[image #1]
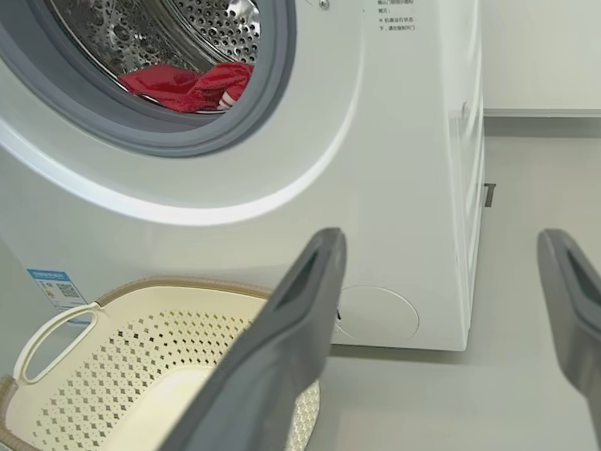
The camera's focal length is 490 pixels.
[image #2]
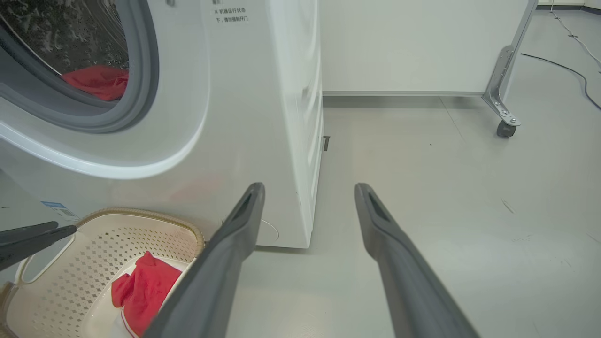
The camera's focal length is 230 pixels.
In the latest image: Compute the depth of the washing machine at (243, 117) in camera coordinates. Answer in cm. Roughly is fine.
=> 25cm
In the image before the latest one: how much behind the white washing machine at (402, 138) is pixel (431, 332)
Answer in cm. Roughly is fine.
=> 14cm
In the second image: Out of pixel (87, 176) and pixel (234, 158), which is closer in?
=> pixel (234, 158)
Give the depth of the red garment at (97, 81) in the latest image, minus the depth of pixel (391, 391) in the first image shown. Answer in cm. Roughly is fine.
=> -22cm
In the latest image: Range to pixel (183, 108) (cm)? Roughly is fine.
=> 27cm
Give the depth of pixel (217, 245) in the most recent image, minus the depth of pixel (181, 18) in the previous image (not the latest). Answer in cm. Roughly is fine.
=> -74cm
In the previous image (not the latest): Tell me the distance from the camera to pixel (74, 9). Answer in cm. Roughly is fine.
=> 62cm
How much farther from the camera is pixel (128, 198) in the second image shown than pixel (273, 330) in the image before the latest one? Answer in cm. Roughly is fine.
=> 31cm
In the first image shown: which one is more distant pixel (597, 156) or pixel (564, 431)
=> pixel (597, 156)
